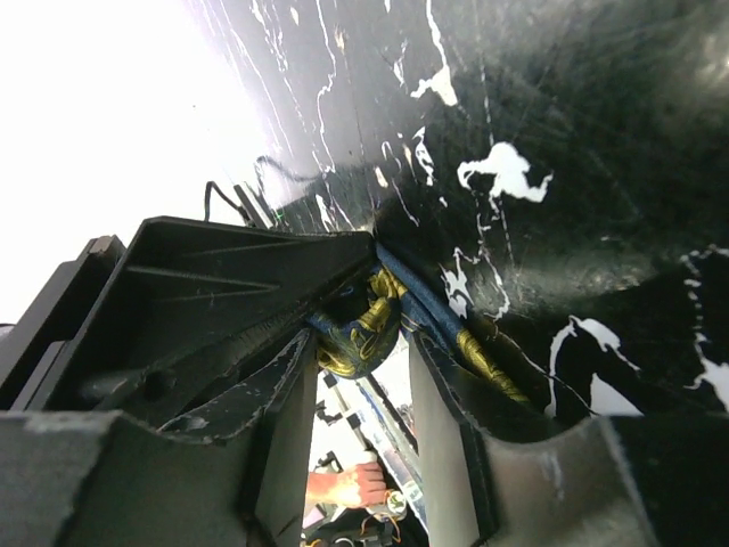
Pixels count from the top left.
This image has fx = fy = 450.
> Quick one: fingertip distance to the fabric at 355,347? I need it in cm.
0.5 centimeters.
